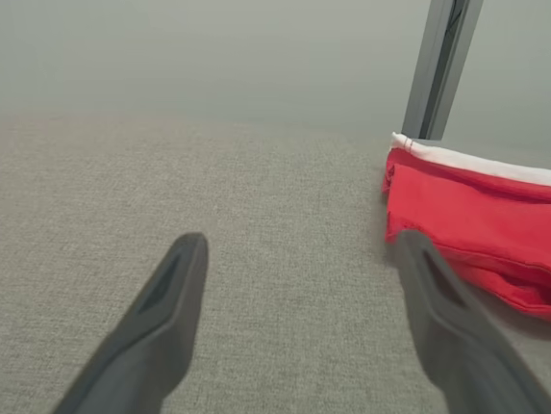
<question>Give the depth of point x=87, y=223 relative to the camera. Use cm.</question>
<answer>29.3 cm</answer>
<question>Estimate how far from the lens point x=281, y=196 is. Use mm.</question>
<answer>326 mm</answer>
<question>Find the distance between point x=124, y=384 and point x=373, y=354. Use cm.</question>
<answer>16.8 cm</answer>
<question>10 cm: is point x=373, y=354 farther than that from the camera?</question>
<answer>yes</answer>
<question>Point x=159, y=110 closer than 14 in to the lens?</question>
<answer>no</answer>
